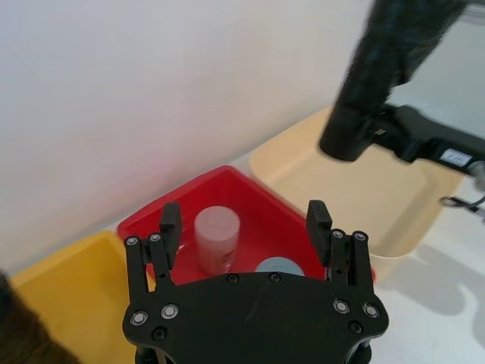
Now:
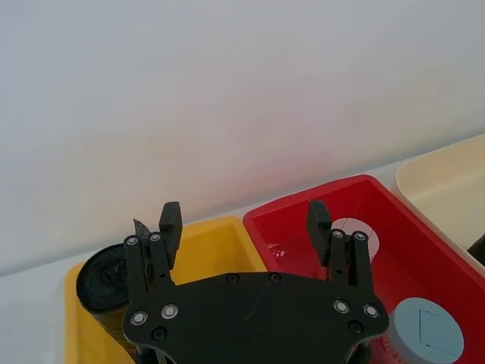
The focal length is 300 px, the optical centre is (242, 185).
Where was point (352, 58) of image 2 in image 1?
[191, 67]
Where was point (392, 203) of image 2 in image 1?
[248, 186]
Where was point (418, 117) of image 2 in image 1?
[263, 110]
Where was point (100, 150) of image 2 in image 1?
out of view
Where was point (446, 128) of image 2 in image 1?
[288, 116]
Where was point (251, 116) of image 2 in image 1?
[106, 131]
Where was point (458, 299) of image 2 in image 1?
[305, 250]
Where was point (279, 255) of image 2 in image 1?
hidden
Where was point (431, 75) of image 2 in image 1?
[263, 75]
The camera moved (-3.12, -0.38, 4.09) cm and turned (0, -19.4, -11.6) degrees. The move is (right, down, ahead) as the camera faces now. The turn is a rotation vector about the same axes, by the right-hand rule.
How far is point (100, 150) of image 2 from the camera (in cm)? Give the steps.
Match in image 1: out of view, so can't triangulate
Estimated depth ~ 32.0 cm
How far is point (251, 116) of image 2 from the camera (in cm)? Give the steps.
Match in image 1: (106, 131)
Lens distortion: small
Corrected for the turn = (106, 131) rotated by (0, 19.4, 11.6) degrees = (227, 121)
Disparity in x = 227 - 251 = -24 px
Pixels from centre = 227 - 242 = -15 px
Depth = (focal length * move right - pixels from centre * move ahead) / disparity = (300 * (-3.12) - (-15) * 4.09) / (-24) = (-936 - (-61.35)) / (-24) = -874.65 / (-24) = 36.4 cm
